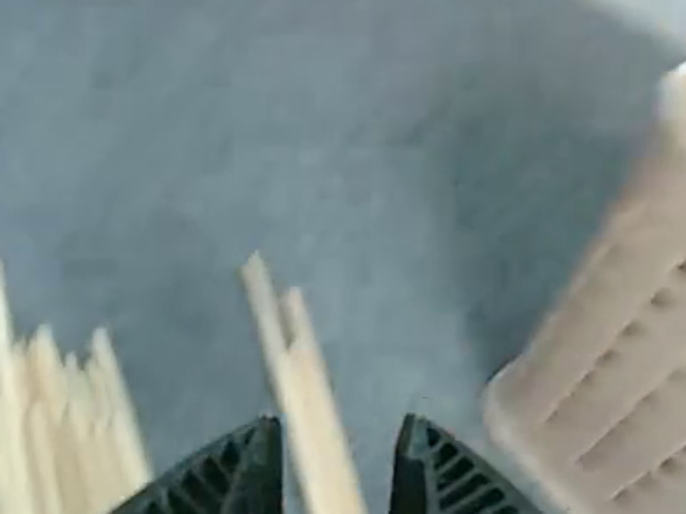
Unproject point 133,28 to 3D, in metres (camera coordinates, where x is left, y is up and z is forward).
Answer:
(0.097, 0.106, 0.372)

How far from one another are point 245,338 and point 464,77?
0.17m

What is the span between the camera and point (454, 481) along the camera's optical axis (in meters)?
0.11

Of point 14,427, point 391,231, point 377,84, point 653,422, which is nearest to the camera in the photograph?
point 653,422

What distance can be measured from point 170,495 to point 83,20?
1.045 ft

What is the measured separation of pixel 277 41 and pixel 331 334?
0.521ft

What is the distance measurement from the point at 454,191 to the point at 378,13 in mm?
115

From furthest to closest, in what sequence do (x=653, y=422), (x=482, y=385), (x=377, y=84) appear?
(x=377, y=84)
(x=482, y=385)
(x=653, y=422)

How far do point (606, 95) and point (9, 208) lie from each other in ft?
0.91

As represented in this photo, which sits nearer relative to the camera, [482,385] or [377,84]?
[482,385]

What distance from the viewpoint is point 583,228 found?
1.115 feet

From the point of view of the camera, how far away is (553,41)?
40.7cm

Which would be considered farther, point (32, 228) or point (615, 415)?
point (32, 228)

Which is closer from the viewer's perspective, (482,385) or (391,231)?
(482,385)

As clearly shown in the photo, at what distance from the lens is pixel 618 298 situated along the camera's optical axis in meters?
0.20

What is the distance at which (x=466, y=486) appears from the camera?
0.355 feet

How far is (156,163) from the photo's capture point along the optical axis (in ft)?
1.08

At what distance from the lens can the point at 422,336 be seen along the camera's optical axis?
30.1 cm

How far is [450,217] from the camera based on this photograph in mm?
334

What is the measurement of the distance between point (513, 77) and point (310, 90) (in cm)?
10.0

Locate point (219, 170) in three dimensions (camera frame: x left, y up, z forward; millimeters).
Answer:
(52, 36, 331)

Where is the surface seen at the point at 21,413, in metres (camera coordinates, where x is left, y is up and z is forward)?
(0.107, -0.052, 0.261)

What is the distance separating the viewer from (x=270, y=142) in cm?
34.4
